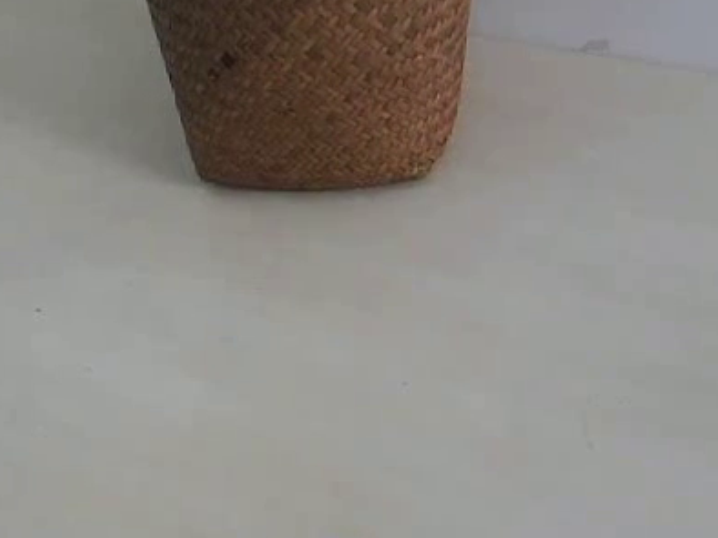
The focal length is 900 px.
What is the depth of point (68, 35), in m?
0.784
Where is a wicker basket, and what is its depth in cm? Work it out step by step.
Location: (317, 79)
Opposite edges: (172, 80), (460, 80)
Apparent size = 460 − 172 = 288 px
Physical size ≈ 18.1 cm
Distance from the camera = focal length × physical size / apparent size = 900 × 18.1 / 288 = 56.6 cm
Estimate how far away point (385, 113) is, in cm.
55.0
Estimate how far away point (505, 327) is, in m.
0.505
